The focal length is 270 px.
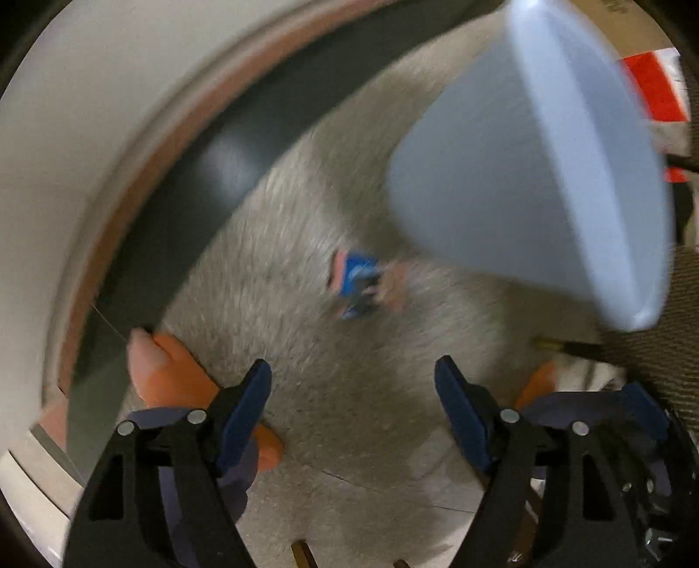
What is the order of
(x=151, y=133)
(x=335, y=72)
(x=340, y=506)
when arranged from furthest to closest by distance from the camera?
1. (x=340, y=506)
2. (x=335, y=72)
3. (x=151, y=133)

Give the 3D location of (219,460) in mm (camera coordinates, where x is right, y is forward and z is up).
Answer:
(-39, 61, -49)

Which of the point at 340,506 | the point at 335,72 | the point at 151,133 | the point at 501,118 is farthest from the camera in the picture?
the point at 340,506

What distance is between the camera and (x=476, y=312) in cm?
35.3

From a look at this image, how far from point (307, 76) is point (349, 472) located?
56.8 cm

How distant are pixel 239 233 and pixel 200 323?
0.376ft

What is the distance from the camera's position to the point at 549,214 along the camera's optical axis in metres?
0.086

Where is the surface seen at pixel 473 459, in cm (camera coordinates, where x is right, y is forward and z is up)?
(3.9, 6.7, -5.2)

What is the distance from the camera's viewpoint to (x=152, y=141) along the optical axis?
20.9cm

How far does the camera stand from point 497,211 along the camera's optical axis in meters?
0.120

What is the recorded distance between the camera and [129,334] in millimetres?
261

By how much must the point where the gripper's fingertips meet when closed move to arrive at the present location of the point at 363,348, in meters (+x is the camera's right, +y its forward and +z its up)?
(0.015, 0.193, -0.032)

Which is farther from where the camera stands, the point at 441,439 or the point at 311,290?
the point at 441,439

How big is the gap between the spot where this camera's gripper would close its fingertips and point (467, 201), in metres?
0.113

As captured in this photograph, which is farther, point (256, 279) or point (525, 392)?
point (525, 392)

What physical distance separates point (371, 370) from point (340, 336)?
0.200 feet

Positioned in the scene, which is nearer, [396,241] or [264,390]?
[264,390]

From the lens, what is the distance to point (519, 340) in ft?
1.258

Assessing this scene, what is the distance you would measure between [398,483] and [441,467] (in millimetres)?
83

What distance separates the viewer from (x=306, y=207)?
0.946 ft

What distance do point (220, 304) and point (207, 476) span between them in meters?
0.261

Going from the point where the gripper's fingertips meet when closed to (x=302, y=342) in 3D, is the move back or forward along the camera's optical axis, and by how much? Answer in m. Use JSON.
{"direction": "forward", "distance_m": 0.177}

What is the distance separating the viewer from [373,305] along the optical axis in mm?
317

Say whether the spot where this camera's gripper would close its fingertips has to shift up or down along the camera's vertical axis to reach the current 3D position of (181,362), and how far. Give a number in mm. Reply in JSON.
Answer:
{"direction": "down", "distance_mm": 44}

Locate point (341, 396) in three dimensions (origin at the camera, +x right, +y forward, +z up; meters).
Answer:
(-0.011, 0.327, -0.131)

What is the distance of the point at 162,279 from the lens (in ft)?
0.866

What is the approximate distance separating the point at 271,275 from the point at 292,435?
214 mm
